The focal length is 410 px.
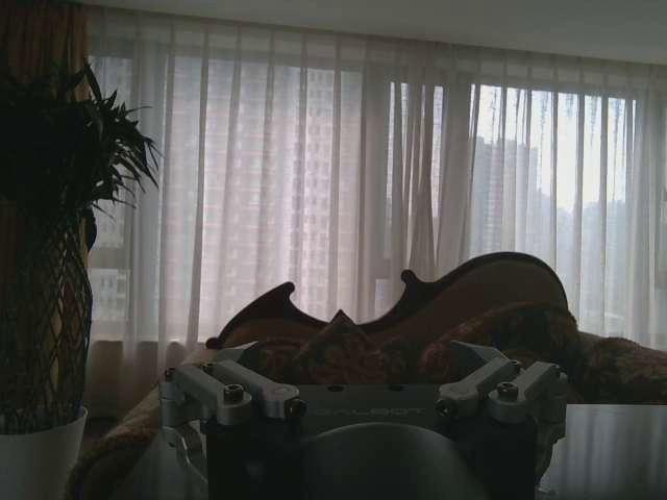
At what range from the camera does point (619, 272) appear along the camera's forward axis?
2.63m

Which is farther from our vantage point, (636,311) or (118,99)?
(636,311)

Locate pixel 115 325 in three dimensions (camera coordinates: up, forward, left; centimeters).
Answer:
(-42.1, 234.2, 126.2)

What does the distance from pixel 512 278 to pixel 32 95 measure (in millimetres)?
2057

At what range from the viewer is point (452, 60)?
8.339 feet

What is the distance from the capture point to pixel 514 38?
2230 millimetres

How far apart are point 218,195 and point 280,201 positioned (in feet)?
1.18

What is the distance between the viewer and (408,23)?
7.026 feet

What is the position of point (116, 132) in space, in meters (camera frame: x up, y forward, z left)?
(0.468, 1.586, 0.849)

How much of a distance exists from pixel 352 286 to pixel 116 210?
143.9 centimetres

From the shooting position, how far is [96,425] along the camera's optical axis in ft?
7.47

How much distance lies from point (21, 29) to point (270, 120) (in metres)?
1.33

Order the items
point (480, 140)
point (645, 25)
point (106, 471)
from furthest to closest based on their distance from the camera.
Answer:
point (480, 140) > point (645, 25) > point (106, 471)

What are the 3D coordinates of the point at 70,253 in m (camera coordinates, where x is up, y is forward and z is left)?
(-0.004, 1.623, 1.054)

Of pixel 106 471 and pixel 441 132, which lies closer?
pixel 106 471

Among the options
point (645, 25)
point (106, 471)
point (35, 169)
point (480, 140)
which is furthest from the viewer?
point (480, 140)

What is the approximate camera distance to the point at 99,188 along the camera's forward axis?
66.50 inches

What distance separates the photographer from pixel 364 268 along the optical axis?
8.024 ft

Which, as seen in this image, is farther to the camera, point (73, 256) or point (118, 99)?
point (118, 99)

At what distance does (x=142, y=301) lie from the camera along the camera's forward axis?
233.1cm

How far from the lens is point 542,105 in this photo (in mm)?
2601

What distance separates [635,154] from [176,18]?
298.6cm

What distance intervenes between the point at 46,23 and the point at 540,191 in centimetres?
297.5
